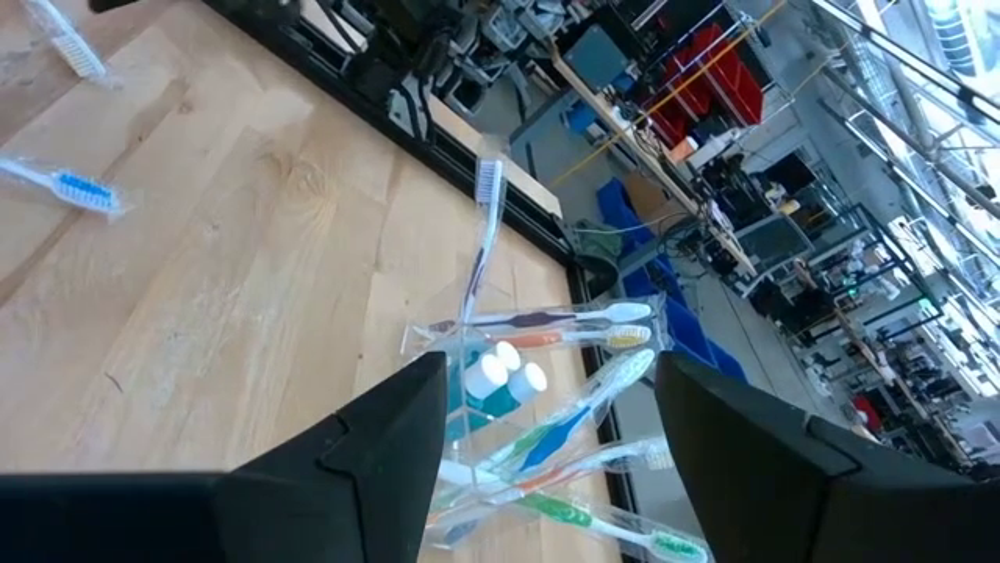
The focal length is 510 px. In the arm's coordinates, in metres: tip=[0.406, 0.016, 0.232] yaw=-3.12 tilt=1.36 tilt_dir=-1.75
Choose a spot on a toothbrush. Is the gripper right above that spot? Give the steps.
Toothbrush: pixel (82, 193)
Going straight down, the gripper lands: below the picture
Gap right in the picture ≈ -0.150 m
Gap up in the picture ≈ 0.182 m
Picture right, in the arm's axes = (cos(yaw), sin(yaw)) = (cos(-3.12), sin(-3.12)) = (-1.000, -0.022)
Picture up, in the arm's axes = (-sin(yaw), cos(yaw)) = (0.022, -1.000)
Move = gap right · picture right + gap up · picture up = -0.150 · (-1.000, -0.022) + 0.182 · (0.022, -1.000) = (0.154, -0.179) m
New position = tip + move = (0.406, 0.016) + (0.154, -0.179) = (0.560, -0.163) m
Length of the move = √(0.154² + (-0.179)²) = 0.236 m
Lined up (within 0.02 m)? 0.236 ≥ 0.02, so no
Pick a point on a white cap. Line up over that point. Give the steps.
White cap: pixel (485, 377)
Going straight down, the gripper lands: below the picture
Gap right in the picture ≈ 0.096 m
Gap up in the picture ≈ 0.147 m
Picture right, in the arm's axes = (cos(yaw), sin(yaw)) = (cos(-3.12), sin(-3.12)) = (-1.000, -0.022)
Picture up, in the arm's axes = (-sin(yaw), cos(yaw)) = (0.022, -1.000)
Move = gap right · picture right + gap up · picture up = 0.096 · (-1.000, -0.022) + 0.147 · (0.022, -1.000) = (-0.093, -0.149) m
New position = tip + move = (0.406, 0.016) + (-0.093, -0.149) = (0.313, -0.133) m
Length of the move = √((-0.093)² + (-0.149)²) = 0.176 m
Lined up before moving (within 0.02 m)? 0.176 ≥ 0.02, so no
